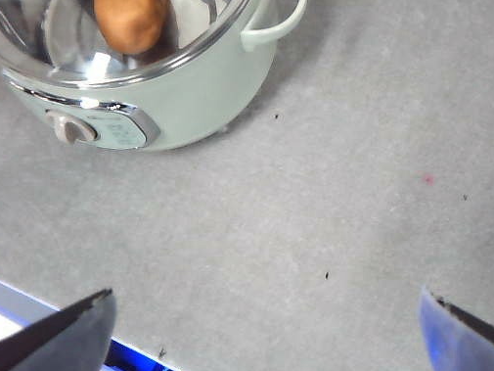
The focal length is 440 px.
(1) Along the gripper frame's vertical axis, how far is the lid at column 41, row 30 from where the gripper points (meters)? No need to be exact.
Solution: 0.08 m up.
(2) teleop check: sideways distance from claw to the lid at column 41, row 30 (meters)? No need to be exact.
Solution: 0.20 m to the left.
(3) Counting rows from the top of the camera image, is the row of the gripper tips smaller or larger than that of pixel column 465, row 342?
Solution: Smaller.
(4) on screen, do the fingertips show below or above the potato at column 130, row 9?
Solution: Below.
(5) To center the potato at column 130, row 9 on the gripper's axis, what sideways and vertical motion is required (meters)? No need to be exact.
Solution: 0.12 m to the left, 0.10 m up.
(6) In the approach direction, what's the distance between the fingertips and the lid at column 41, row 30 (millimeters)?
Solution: 304 mm.
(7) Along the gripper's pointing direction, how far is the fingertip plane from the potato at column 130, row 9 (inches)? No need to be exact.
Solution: 11 in.
